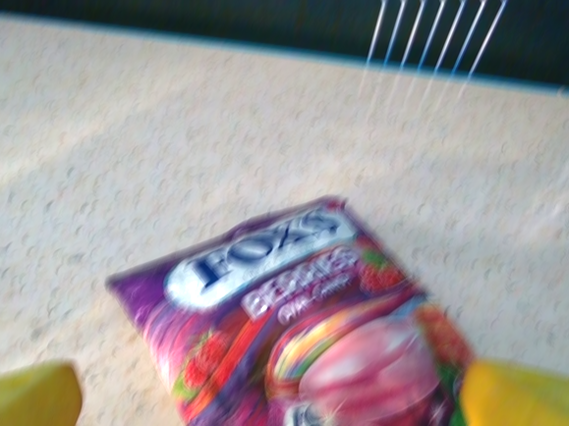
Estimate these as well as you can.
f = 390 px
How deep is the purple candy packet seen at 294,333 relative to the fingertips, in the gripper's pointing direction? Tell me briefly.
Looks like 5 cm.
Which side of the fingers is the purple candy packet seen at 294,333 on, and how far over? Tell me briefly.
About 1 cm right.
